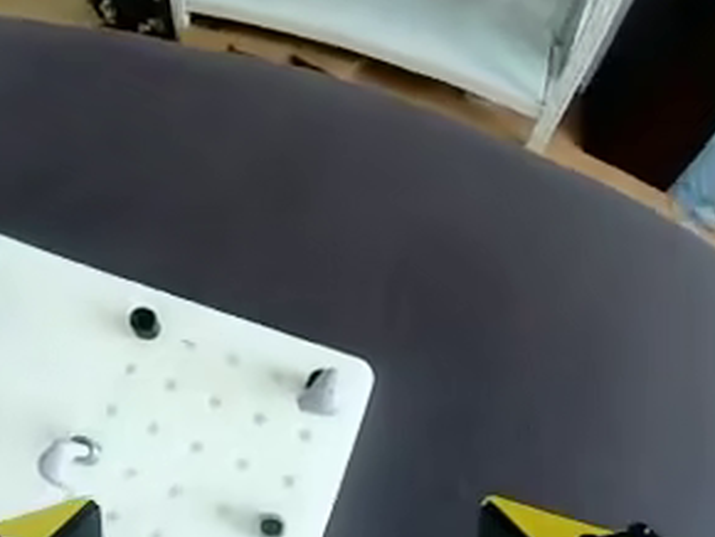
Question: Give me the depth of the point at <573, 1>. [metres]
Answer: 1.492

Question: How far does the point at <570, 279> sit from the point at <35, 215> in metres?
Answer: 0.295

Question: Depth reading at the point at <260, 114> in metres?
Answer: 0.302

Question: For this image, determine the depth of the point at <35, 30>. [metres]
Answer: 0.336

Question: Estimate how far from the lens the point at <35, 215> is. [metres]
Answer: 0.244

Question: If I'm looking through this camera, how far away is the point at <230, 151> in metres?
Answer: 0.283

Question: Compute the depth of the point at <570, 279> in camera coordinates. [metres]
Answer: 0.273

